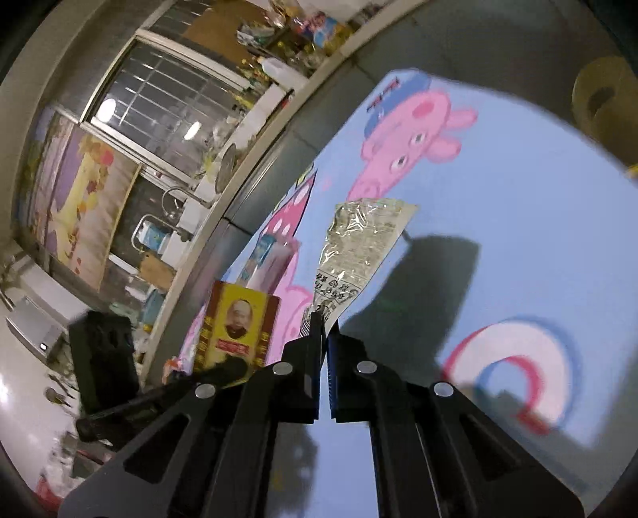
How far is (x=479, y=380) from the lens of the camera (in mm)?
88

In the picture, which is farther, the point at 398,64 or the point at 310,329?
the point at 398,64

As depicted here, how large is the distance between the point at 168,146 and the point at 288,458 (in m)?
1.745

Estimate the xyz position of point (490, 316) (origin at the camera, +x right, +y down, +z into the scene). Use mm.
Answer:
(84, 28, 98)

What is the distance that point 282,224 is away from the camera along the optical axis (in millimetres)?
419

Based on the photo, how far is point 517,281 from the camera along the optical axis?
0.091 m

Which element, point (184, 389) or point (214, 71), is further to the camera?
point (214, 71)

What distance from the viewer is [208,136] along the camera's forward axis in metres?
1.262

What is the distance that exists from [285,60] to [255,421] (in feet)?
4.526

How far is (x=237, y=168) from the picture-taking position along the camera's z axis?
2.609 ft

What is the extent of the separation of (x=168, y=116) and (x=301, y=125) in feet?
3.786

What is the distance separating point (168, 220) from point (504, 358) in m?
1.532

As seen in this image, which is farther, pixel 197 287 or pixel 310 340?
pixel 197 287

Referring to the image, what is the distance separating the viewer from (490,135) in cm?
13.0

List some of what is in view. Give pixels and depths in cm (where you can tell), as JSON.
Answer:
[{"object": "crinkled silver wrapper", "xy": [359, 247], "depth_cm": 13.1}, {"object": "tape roll", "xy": [602, 100]}]

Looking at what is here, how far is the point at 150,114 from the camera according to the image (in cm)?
115.0

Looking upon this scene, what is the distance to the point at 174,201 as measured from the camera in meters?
1.301

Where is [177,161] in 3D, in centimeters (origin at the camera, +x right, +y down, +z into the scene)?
(-93.6, -64.3, 131.0)
